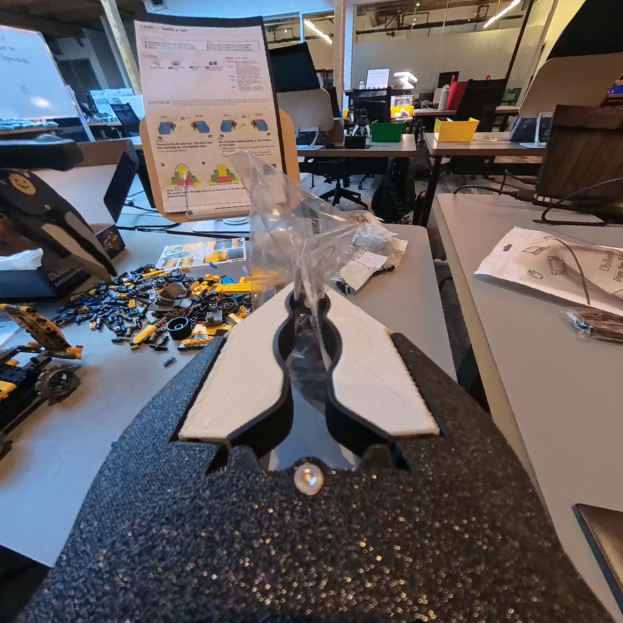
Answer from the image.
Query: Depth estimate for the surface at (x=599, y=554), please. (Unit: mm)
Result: The camera is 135 mm from the surface at (x=599, y=554).
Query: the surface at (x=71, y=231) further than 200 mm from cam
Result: Yes.
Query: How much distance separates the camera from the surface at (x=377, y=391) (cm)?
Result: Around 7 cm.
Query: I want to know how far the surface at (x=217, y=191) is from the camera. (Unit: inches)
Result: About 24 in from the camera.
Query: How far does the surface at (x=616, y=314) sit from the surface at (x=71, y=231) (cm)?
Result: approx 66 cm
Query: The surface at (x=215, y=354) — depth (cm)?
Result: 9 cm, roughly.
